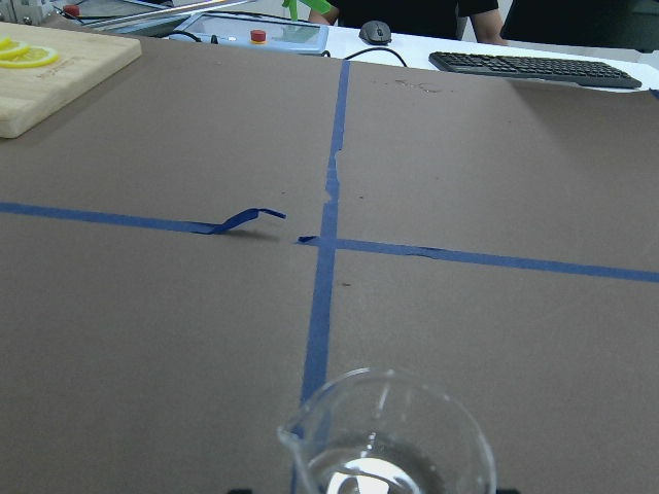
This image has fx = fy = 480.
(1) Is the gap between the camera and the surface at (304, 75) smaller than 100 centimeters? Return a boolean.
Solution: True
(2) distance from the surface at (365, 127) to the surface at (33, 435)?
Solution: 35.3 centimeters
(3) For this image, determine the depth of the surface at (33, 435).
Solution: 17.3 centimeters
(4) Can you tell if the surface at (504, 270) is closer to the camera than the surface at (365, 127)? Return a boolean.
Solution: True
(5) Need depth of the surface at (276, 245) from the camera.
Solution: 28.1 centimeters
